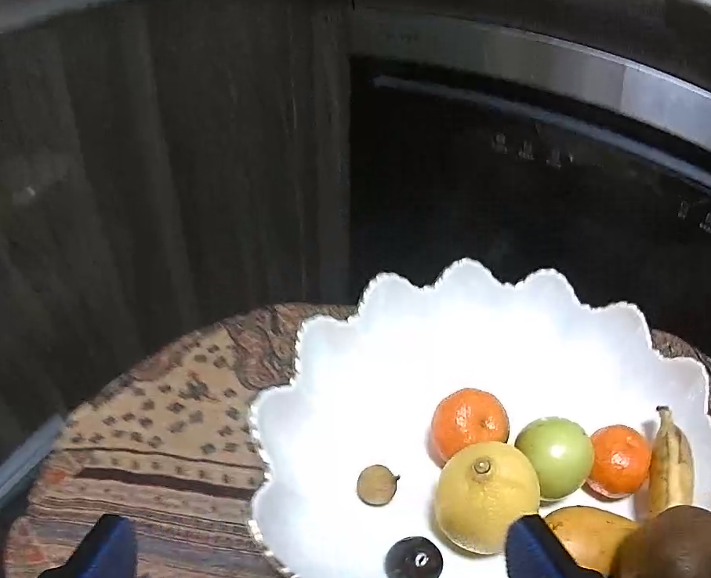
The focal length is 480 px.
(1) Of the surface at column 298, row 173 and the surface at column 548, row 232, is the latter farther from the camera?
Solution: no
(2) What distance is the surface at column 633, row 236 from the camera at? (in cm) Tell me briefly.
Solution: Its depth is about 41.9 centimetres.
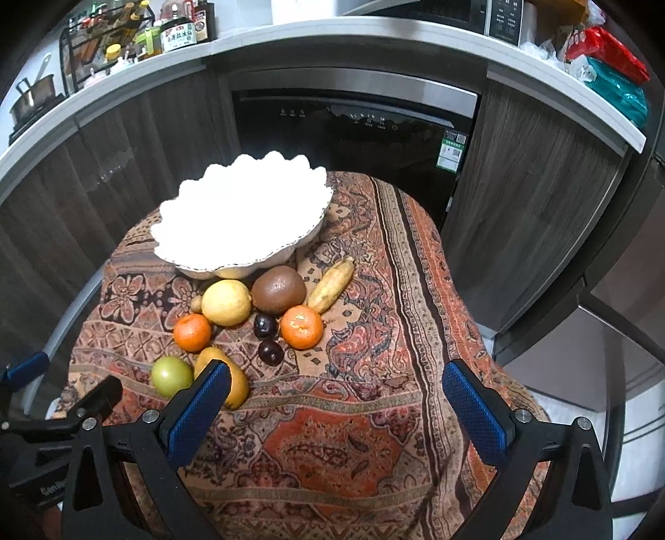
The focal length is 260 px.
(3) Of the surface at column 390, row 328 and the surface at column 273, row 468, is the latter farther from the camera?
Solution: no
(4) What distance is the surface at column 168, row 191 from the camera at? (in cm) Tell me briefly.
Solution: Its depth is about 53.2 centimetres.
